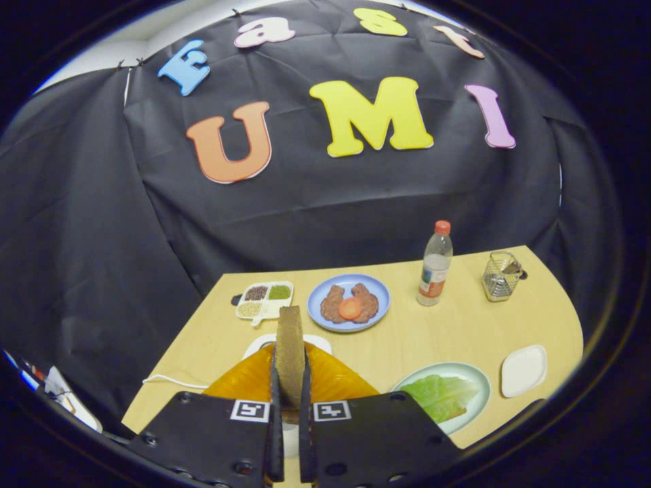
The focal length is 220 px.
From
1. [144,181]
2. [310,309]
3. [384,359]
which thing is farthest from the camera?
[144,181]

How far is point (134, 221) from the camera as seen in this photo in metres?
0.587

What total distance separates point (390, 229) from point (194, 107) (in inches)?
35.58

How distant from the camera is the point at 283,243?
0.809m

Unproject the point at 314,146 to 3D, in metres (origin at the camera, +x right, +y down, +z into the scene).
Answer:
(-0.026, -0.366, 0.647)

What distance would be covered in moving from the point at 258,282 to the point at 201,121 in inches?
27.76

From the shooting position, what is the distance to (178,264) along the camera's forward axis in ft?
2.627

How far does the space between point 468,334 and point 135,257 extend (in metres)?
1.087

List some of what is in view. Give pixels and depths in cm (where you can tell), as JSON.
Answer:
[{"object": "orange toaster", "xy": [329, 381]}, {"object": "white dish", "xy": [523, 370]}, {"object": "blue plate", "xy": [315, 304], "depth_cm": 56.1}, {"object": "green plate", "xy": [477, 377]}, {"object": "bread slice", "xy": [290, 350], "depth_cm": 11.8}]

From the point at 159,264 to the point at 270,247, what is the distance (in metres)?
0.485

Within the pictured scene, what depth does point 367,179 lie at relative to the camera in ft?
2.261

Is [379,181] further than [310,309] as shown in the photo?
Yes

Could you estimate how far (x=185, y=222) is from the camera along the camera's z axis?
755mm

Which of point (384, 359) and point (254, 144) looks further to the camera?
point (254, 144)

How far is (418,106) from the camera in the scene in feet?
1.729

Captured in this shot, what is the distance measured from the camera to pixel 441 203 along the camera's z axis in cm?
69.3

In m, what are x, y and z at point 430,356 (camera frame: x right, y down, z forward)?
(0.231, 0.261, 0.356)

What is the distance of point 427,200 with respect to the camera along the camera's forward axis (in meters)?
0.694
